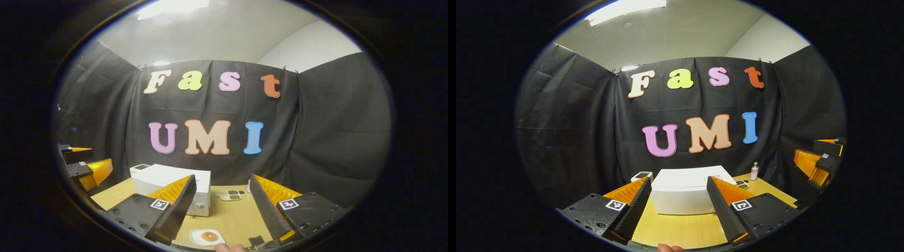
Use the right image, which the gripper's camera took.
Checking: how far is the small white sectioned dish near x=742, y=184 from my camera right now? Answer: 25.7in
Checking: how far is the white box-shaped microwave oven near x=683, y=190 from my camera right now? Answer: 16.1in
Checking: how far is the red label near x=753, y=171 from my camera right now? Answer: 26.2in
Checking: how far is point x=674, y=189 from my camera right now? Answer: 16.7in
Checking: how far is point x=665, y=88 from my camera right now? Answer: 35.7in
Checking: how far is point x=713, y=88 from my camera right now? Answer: 33.5in
